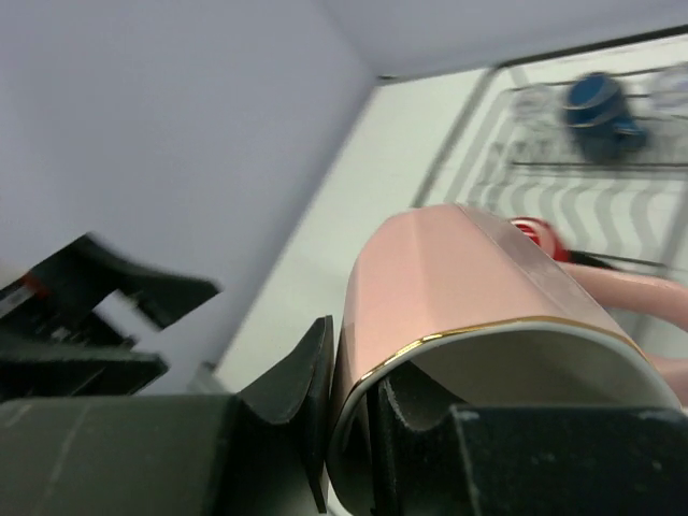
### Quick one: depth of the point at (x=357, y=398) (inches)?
3.5in.

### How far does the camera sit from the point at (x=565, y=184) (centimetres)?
49.9cm.

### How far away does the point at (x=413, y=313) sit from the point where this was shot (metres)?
0.093m.

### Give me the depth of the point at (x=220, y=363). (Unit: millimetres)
830mm.

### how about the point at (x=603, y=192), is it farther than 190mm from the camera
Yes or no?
Yes.

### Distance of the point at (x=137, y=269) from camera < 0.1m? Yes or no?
No.

